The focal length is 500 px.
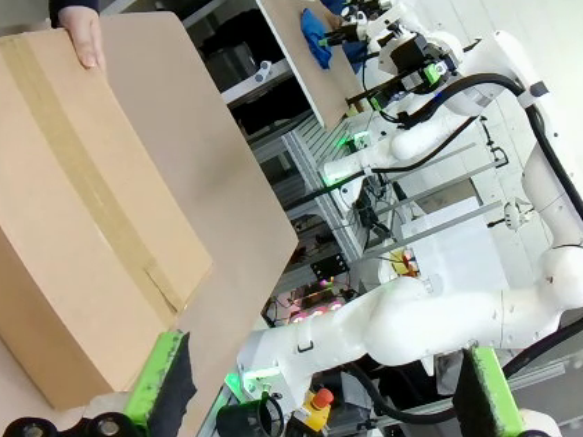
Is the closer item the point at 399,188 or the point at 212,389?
the point at 212,389

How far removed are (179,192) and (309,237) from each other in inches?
62.07

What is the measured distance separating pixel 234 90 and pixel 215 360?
129.5 centimetres

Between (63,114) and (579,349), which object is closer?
(63,114)

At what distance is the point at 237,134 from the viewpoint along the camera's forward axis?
107.1 centimetres

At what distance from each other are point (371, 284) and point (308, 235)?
17.25 inches

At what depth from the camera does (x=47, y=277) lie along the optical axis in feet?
1.288

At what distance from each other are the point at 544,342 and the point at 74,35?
0.848 m

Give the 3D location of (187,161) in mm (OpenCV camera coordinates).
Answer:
(-181, -100, 859)

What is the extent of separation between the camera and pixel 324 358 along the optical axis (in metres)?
0.920

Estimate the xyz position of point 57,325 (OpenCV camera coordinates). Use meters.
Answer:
(-0.201, 0.092, 0.393)

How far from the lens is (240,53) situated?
8.909ft

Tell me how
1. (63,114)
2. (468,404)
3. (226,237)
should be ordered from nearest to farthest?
(468,404)
(63,114)
(226,237)

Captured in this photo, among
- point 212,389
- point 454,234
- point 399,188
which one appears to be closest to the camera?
point 212,389

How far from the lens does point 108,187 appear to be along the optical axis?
1.660 feet

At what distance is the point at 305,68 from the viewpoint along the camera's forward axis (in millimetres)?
1787

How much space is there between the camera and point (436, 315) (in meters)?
0.812

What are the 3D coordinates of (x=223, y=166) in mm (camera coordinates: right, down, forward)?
(-131, -100, 961)

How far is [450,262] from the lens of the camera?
201.7cm

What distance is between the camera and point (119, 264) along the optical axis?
0.479 metres

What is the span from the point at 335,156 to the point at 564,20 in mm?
1912

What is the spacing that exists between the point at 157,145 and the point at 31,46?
33.8 cm
